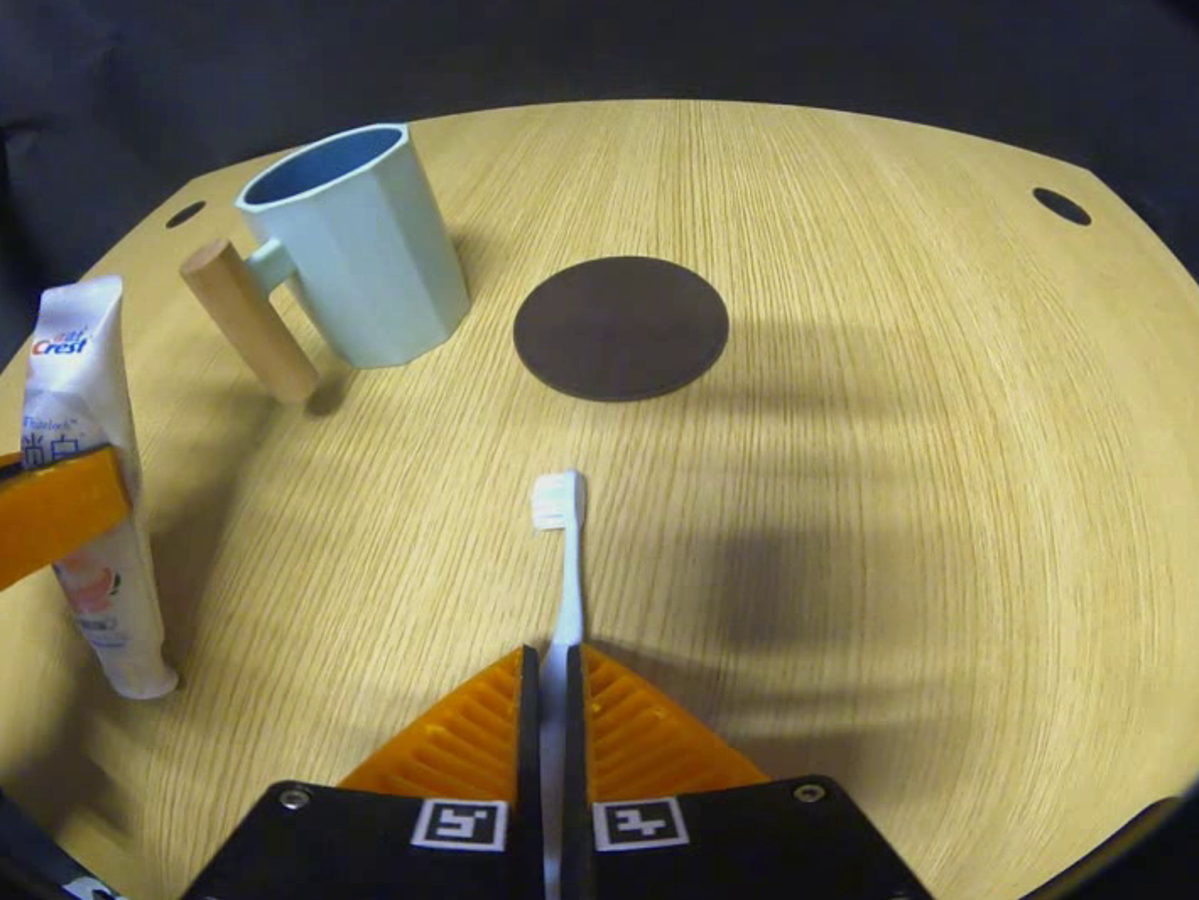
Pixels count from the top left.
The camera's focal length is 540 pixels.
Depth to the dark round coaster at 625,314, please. 212 millimeters
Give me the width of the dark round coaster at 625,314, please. 86 millimeters
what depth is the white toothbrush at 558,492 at 167 millimeters
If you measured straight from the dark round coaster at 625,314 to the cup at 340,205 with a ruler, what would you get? 119 millimeters
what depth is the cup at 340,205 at 155 millimeters
